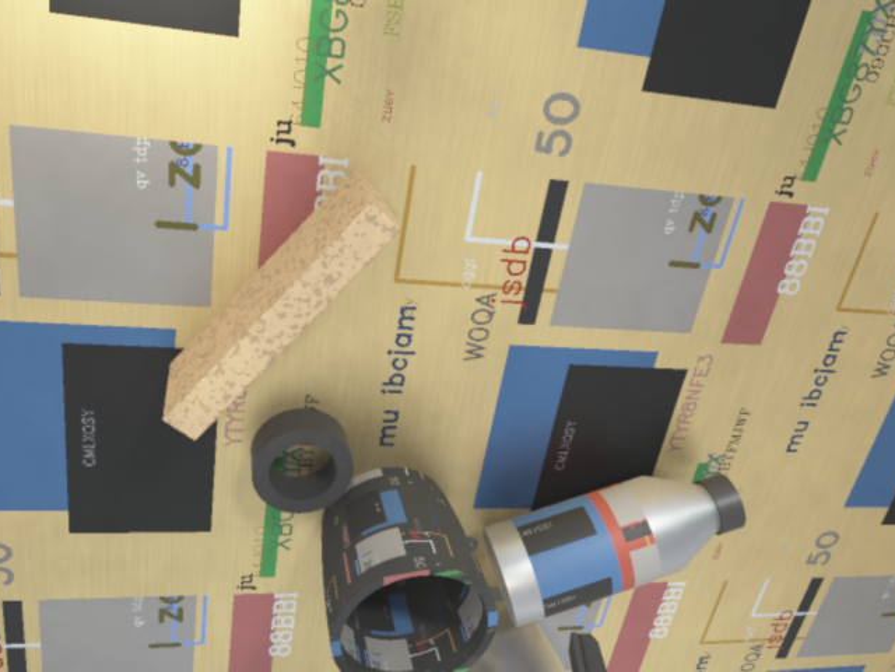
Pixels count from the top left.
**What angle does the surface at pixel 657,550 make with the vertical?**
71°

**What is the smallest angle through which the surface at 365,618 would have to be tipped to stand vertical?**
3°

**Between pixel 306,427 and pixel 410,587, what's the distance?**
115 mm

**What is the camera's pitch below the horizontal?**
60°

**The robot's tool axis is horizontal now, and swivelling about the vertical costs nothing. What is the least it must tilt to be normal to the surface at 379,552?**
1°

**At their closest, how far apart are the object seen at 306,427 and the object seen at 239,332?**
37 mm

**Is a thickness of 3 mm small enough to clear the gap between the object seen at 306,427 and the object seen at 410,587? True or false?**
true

